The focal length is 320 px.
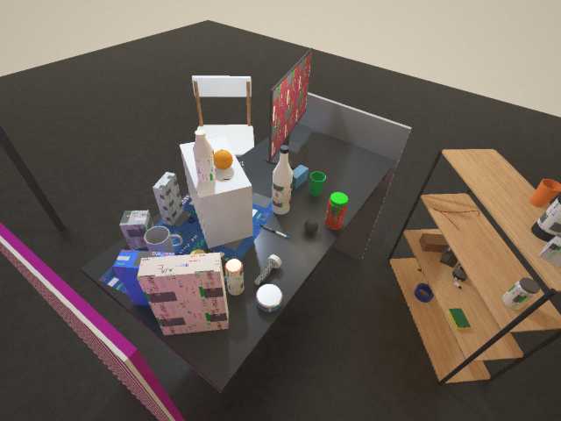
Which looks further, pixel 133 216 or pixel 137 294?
pixel 133 216

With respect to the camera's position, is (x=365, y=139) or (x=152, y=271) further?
(x=365, y=139)

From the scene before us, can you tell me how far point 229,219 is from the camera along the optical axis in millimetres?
1111

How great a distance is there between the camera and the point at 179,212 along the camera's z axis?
4.170ft

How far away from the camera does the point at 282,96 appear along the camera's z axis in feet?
4.169

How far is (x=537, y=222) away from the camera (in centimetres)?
119.2

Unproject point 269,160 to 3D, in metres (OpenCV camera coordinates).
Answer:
(-0.047, -0.216, 1.356)

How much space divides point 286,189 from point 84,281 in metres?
1.579

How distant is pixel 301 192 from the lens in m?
1.417

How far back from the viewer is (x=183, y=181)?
274.7 cm

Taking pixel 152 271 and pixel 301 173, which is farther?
pixel 301 173

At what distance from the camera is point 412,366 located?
5.685 ft

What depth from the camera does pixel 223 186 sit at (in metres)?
1.037

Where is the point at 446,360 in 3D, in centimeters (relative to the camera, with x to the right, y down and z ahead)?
(92.0, 82.8, 175.5)

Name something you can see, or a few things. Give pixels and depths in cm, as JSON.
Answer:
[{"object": "can", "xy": [234, 276], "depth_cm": 95.7}, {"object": "bolt", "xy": [272, 264], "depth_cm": 109.2}, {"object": "cup", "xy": [316, 185], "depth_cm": 135.0}, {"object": "mug", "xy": [159, 236], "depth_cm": 114.5}]

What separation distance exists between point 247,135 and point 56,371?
1.867m

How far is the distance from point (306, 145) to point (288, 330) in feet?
3.473

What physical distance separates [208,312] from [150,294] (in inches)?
6.80
